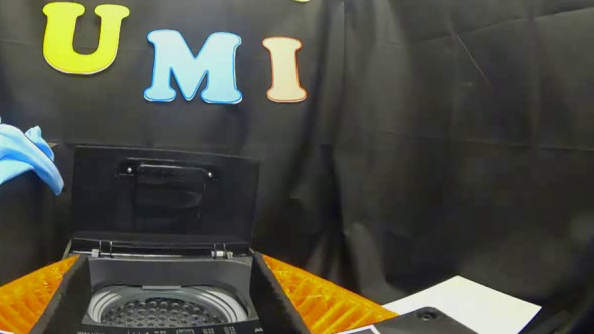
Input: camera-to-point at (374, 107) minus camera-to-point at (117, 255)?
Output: It's 0.703 m deeper.
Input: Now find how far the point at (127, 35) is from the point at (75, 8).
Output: About 0.243 m apart.
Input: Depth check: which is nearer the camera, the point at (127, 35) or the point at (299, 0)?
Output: The point at (127, 35) sits closer.
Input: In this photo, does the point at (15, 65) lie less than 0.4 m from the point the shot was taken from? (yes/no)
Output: No
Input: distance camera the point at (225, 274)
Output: About 0.635 m.
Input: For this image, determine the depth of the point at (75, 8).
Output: Roughly 0.846 m from the viewpoint.
